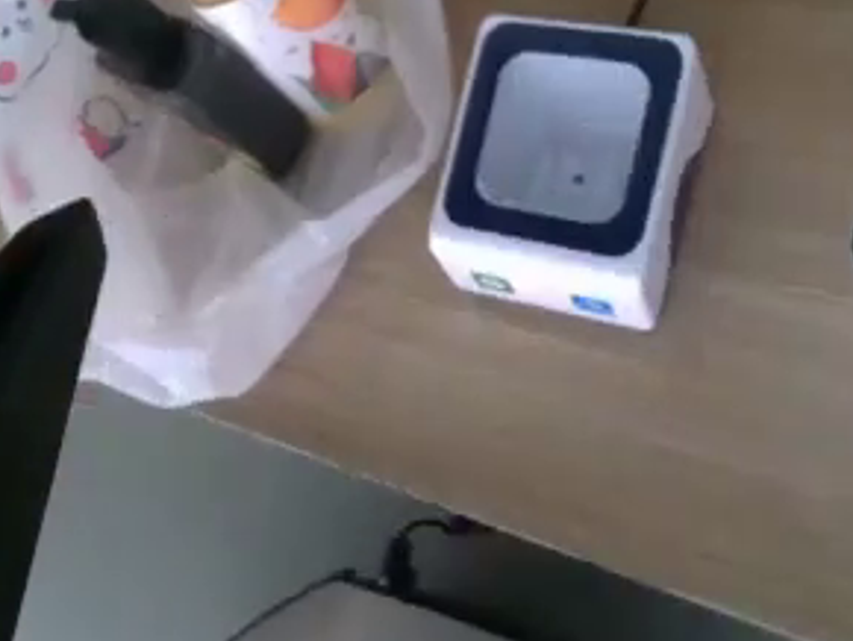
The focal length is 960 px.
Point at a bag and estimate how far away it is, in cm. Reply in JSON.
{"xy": [80, 151], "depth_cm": 46.8}
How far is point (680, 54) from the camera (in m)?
0.376
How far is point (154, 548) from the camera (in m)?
1.249
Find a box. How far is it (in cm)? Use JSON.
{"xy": [583, 122], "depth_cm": 38.7}
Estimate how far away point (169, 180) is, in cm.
52.7
